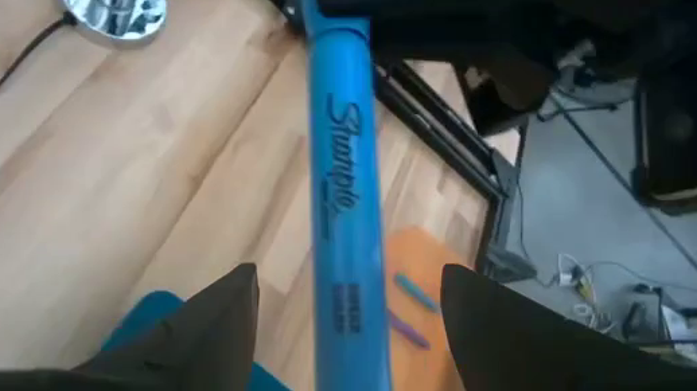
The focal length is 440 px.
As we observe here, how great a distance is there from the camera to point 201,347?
0.062 meters

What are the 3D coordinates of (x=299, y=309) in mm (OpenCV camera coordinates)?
(-52, 120, 450)

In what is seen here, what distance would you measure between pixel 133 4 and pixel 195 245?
0.775ft

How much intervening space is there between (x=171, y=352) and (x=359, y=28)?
90 millimetres

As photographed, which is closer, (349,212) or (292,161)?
(349,212)

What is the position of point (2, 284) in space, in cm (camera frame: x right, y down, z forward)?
(-25.8, 6.6, 30.0)

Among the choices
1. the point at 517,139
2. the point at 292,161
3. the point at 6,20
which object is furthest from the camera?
the point at 517,139

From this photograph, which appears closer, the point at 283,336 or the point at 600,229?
the point at 283,336

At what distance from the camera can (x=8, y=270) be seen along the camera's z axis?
305 mm

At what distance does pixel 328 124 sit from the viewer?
10.8cm

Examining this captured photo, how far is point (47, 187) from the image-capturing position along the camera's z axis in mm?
336

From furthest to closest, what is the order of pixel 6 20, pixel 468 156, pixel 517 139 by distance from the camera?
pixel 517 139
pixel 468 156
pixel 6 20

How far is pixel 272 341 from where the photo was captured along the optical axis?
0.422m

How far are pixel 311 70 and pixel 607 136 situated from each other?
3.847 metres

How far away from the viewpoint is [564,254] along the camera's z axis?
2582mm

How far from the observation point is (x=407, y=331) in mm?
529

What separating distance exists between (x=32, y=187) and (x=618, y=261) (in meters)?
3.338

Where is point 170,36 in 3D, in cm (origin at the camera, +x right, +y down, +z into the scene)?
(-18.5, -16.5, 44.2)

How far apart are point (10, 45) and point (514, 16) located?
0.402m

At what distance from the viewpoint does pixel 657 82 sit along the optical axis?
5.93 inches

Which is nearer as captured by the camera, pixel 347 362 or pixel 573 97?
pixel 347 362

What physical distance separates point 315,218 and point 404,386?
463 millimetres

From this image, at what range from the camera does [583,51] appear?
0.144m
